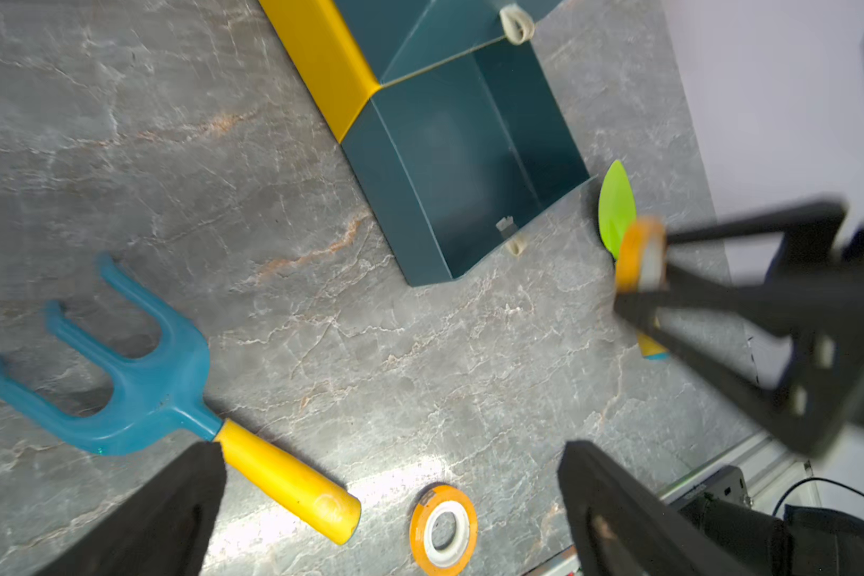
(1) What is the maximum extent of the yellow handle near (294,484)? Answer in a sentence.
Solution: In the real world, the longest dimension of the yellow handle near (294,484) is about 98mm.
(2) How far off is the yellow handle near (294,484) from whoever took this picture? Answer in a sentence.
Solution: The yellow handle near (294,484) lies at roughly 210mm from the camera.
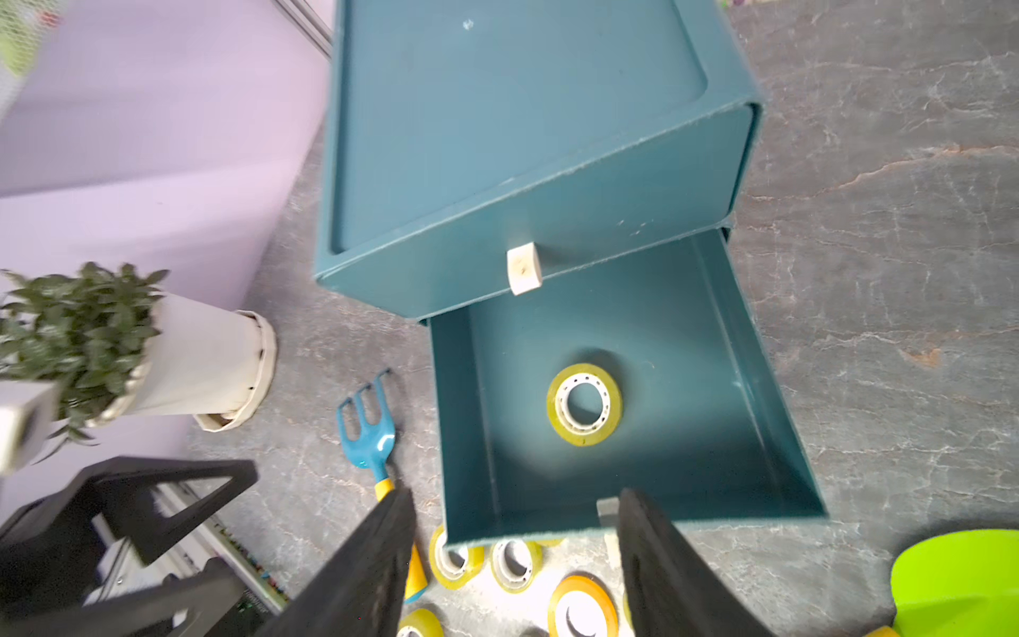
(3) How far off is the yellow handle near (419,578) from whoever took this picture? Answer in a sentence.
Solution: The yellow handle near (419,578) lies at roughly 331mm from the camera.
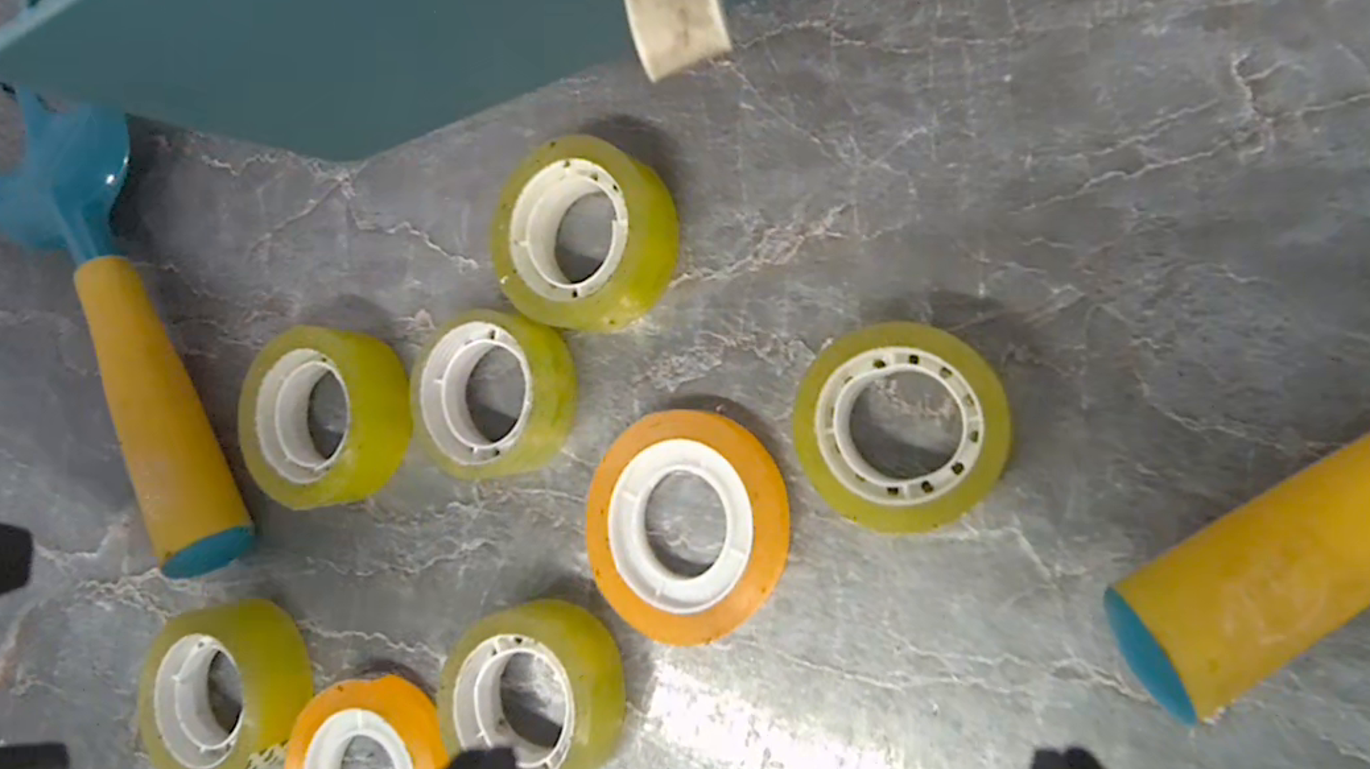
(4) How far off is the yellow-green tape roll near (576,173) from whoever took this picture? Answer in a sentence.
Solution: The yellow-green tape roll near (576,173) lies at roughly 238mm from the camera.
